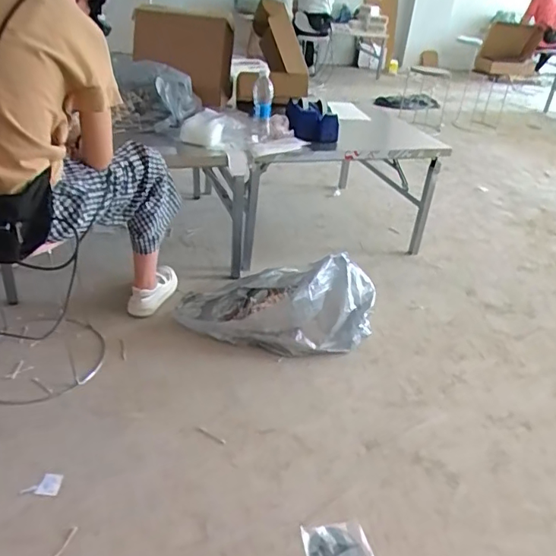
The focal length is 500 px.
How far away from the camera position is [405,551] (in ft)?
3.200

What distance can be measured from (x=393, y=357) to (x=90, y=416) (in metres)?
0.856

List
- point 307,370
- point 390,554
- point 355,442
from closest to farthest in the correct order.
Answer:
1. point 390,554
2. point 355,442
3. point 307,370

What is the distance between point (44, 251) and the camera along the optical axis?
1104 millimetres

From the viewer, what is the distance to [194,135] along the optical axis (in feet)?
5.170

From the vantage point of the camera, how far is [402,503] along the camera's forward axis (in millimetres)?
1117

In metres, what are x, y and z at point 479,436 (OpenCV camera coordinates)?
(0.516, 0.405, 1.276)

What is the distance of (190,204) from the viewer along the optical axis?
2.366 m

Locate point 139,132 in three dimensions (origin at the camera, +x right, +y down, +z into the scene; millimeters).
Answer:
(-439, -461, 1581)

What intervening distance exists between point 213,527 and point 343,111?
1513 mm

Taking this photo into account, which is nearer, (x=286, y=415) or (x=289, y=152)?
(x=286, y=415)

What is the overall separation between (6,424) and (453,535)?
105.7 cm

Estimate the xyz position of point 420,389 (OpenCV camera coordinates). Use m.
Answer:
(0.399, 0.312, 1.398)

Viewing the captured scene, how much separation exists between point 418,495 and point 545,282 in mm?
1220

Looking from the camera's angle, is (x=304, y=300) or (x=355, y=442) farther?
(x=304, y=300)

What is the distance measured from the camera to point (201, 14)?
5.560 ft

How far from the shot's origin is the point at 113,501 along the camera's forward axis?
1.058 meters

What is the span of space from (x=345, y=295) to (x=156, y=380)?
597mm

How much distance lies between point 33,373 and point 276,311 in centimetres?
67.3

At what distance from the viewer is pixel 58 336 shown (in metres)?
1.451

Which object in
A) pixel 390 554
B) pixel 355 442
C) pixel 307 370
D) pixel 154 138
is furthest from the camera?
pixel 154 138

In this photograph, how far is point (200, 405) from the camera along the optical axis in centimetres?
127.3

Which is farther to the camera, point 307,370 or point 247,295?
point 247,295
